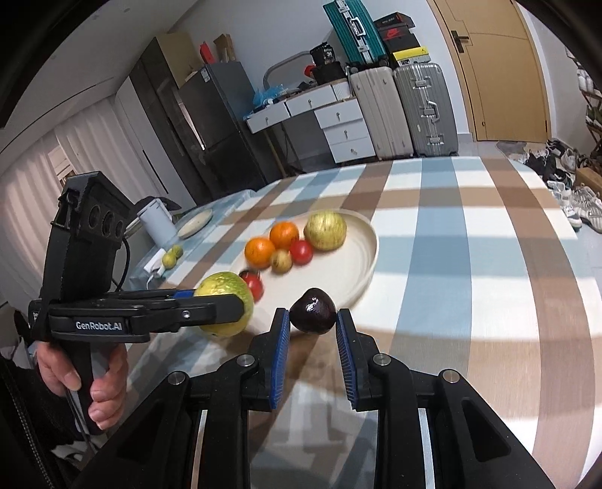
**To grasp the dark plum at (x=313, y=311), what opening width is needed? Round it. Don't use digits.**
one inch

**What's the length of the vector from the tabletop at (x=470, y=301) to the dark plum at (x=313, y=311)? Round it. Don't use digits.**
six inches

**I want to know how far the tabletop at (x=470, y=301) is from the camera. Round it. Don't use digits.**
seven inches

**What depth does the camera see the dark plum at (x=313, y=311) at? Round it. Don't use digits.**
five inches

